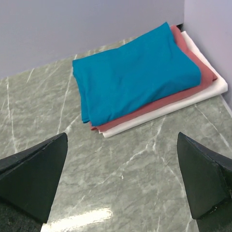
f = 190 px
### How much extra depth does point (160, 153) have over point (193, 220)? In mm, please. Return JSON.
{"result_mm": 75}

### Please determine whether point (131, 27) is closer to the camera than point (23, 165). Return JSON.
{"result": false}

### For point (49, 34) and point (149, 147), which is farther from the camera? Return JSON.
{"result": "point (49, 34)"}

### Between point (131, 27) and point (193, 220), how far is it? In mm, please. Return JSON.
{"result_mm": 536}

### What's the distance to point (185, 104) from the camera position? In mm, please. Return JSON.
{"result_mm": 420}

